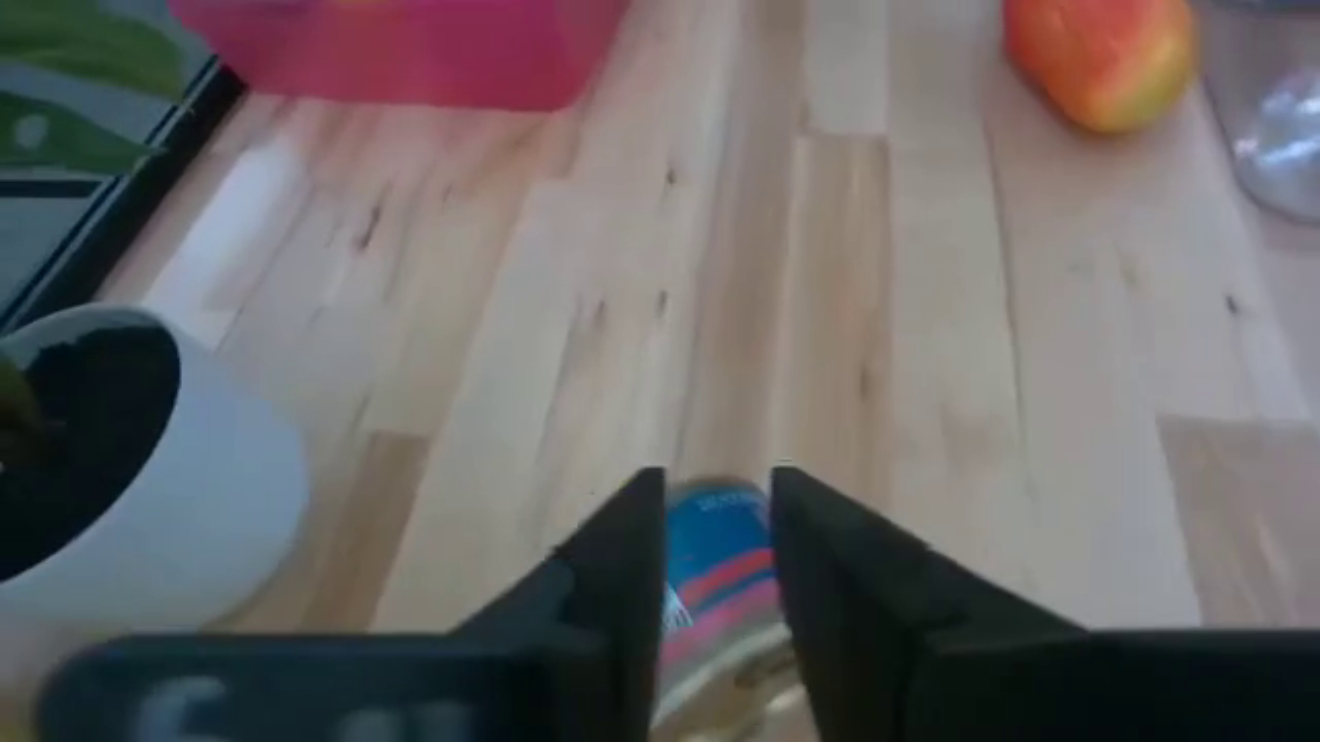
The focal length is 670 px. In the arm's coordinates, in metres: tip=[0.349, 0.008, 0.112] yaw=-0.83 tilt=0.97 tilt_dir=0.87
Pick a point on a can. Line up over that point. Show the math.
Can: at (727, 683)
Spot straight below the gripper: (748, 582)
Error right in the image ~ -0.007 m
Error up in the image ~ -0.019 m
Image right, in the arm's axes = (cos(yaw), sin(yaw)) = (cos(-0.83), sin(-0.83)) = (0.675, -0.738)
Image up, in the arm's axes = (-sin(yaw), cos(yaw)) = (0.738, 0.675)
Move = error right * image right + error up * image up = -0.007 * (0.675, -0.738) + (-0.019) * (0.738, 0.675) = (-0.019, -0.008) m
New position = tip + move = (0.349, 0.008) + (-0.019, -0.008) = (0.330, 0.000) m
Distance to move = sqrt((-0.019)**2 + (-0.008)**2) = 0.021 m
Lined up already (within 0.02 m)? 0.021 >= 0.02, so no
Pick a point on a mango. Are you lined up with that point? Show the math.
Mango: at (1102, 52)
Spot straight below the gripper: (748, 582)
Error right in the image ~ 0.155 m
Error up in the image ~ 0.211 m
Image right, in the arm's axes = (cos(yaw), sin(yaw)) = (cos(-0.83), sin(-0.83)) = (0.675, -0.738)
Image up, in the arm's axes = (-sin(yaw), cos(yaw)) = (0.738, 0.675)
Move = error right * image right + error up * image up = 0.155 * (0.675, -0.738) + 0.211 * (0.738, 0.675) = (0.260, 0.028) m
New position = tip + move = (0.349, 0.008) + (0.260, 0.028) = (0.609, 0.036) m
Distance to move = sqrt(0.260**2 + 0.028**2) = 0.262 m
Lined up (within 0.02 m)? 0.262 >= 0.02, so no
